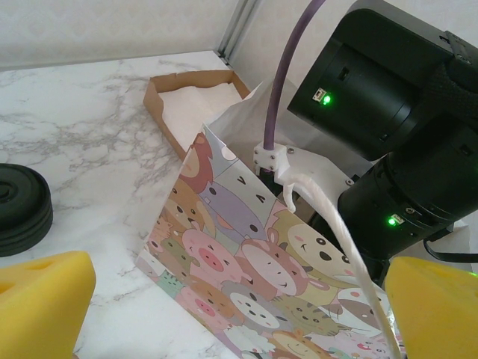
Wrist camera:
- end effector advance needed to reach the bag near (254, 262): 9.4 cm
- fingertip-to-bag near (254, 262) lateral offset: Right 1.0 cm
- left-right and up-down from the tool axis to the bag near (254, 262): Right 1.0 cm / down 9.2 cm
